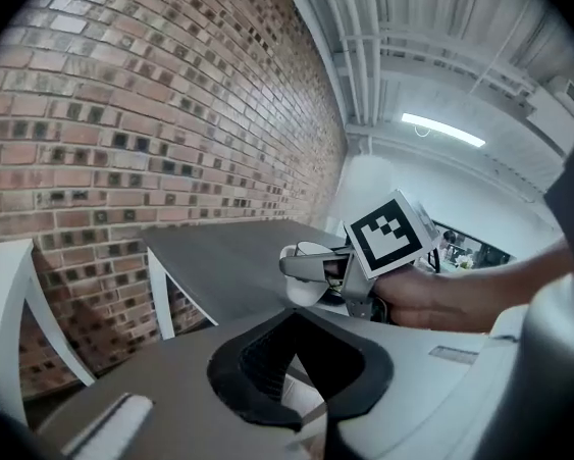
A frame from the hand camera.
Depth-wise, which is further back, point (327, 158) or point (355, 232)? Point (327, 158).
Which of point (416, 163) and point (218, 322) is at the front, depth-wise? Point (218, 322).
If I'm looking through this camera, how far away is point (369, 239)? Around 133 millimetres.
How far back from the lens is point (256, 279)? Around 395 millimetres.
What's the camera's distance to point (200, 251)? Around 447 millimetres.
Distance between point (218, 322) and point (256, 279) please Around 158 millimetres.
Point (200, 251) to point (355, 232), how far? Around 461 millimetres.
